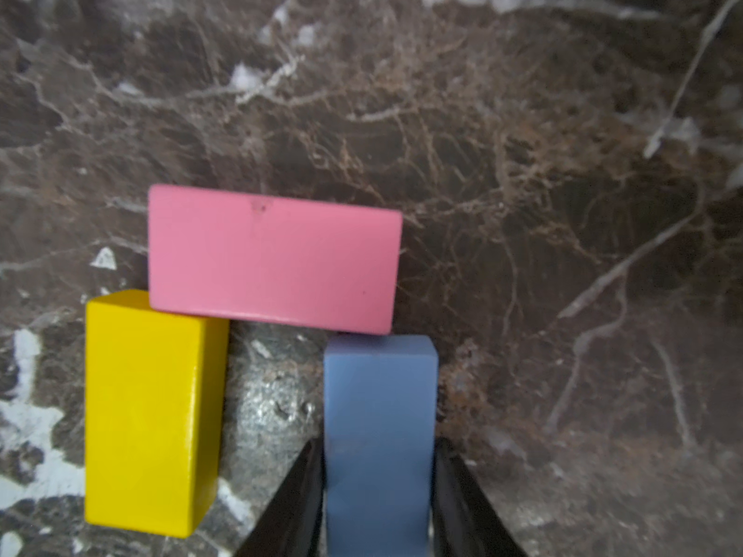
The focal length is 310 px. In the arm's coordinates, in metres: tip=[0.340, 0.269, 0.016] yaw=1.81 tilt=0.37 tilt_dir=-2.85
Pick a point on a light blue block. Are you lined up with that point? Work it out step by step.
Light blue block: at (381, 372)
Where the gripper would land: (378, 457)
Error right in the picture ≈ 0.001 m
Error up in the picture ≈ 0.030 m
Picture right, in the arm's axes = (cos(yaw), sin(yaw)) = (cos(1.81), sin(1.81)) = (-0.237, 0.972)
Picture up, in the arm's axes = (-sin(yaw), cos(yaw)) = (-0.972, -0.237)
Move = error right · picture right + error up · picture up = 0.001 · (-0.237, 0.972) + 0.030 · (-0.972, -0.237) = (-0.029, -0.006) m
Goal = tip + move = (0.340, 0.269) + (-0.029, -0.006) = (0.311, 0.263) m
Distance to move = √((-0.029)² + (-0.006)²) = 0.030 m
Lined up (within 0.02 m)? 0.030 ≥ 0.02, so no
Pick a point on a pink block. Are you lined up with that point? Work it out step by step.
Pink block: at (251, 258)
Where the gripper would land: (378, 457)
Error right in the picture ≈ -0.031 m
Error up in the picture ≈ 0.056 m
Picture right, in the arm's axes = (cos(yaw), sin(yaw)) = (cos(1.81), sin(1.81)) = (-0.237, 0.972)
Picture up, in the arm's axes = (-sin(yaw), cos(yaw)) = (-0.972, -0.237)
Move = error right · picture right + error up · picture up = -0.031 · (-0.237, 0.972) + 0.056 · (-0.972, -0.237) = (-0.047, -0.043) m
Goal = tip + move = (0.340, 0.269) + (-0.047, -0.043) = (0.293, 0.226) m
Distance to move = √((-0.047)² + (-0.043)²) = 0.064 m
Lined up (within 0.02 m)? 0.064 ≥ 0.02, so no
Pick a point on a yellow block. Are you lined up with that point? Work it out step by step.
Yellow block: at (155, 356)
Where the gripper would land: (378, 457)
Error right in the picture ≈ -0.056 m
Error up in the picture ≈ 0.033 m
Picture right, in the arm's axes = (cos(yaw), sin(yaw)) = (cos(1.81), sin(1.81)) = (-0.237, 0.972)
Picture up, in the arm's axes = (-sin(yaw), cos(yaw)) = (-0.972, -0.237)
Move = error right · picture right + error up · picture up = -0.056 · (-0.237, 0.972) + 0.033 · (-0.972, -0.237) = (-0.019, -0.062) m
Goal = tip + move = (0.340, 0.269) + (-0.019, -0.062) = (0.321, 0.207) m
Distance to move = √((-0.019)² + (-0.062)²) = 0.065 m
Lined up (within 0.02 m)? 0.065 ≥ 0.02, so no
